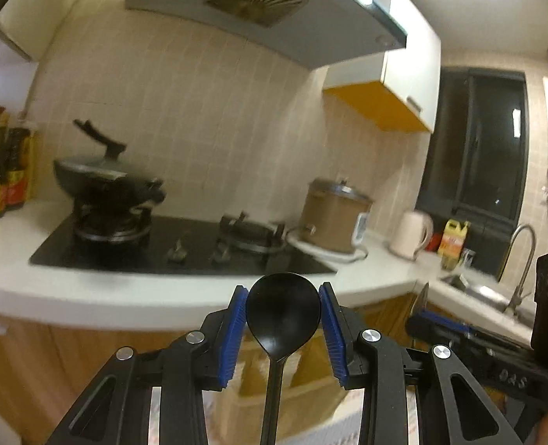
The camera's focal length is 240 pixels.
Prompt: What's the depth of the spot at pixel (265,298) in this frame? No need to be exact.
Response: 0.11 meters.

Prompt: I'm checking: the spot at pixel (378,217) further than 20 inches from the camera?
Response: Yes.

